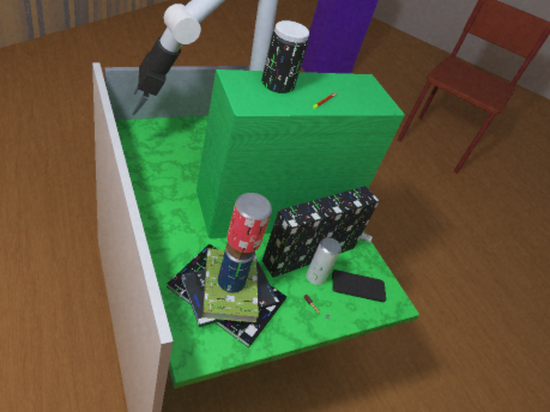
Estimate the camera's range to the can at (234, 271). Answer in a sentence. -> The z-distance from the camera to the can at (234, 271) is 1.03 meters.
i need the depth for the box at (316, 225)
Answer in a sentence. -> In camera coordinates, the box at (316, 225) has a depth of 1.13 meters.
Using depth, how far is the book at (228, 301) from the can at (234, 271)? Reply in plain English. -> Straight-line distance, the book at (228, 301) to the can at (234, 271): 0.09 meters.
